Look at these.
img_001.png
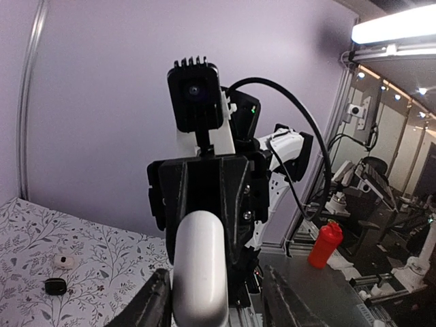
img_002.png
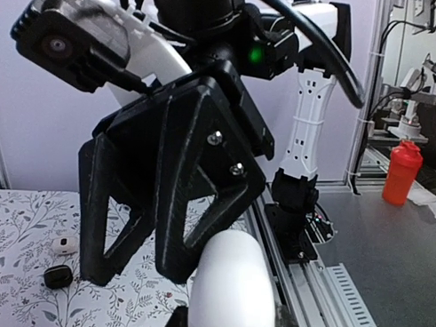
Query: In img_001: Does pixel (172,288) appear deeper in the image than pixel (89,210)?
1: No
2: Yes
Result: 1: No
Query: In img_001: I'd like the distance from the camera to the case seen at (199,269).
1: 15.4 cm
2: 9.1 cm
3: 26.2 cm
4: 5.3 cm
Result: 2: 9.1 cm
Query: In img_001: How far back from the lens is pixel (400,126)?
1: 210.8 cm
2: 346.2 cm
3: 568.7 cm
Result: 2: 346.2 cm
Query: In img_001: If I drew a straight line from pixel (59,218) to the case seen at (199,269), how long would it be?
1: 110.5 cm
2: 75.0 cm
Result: 2: 75.0 cm
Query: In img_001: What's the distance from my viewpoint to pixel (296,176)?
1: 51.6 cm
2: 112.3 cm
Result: 1: 51.6 cm
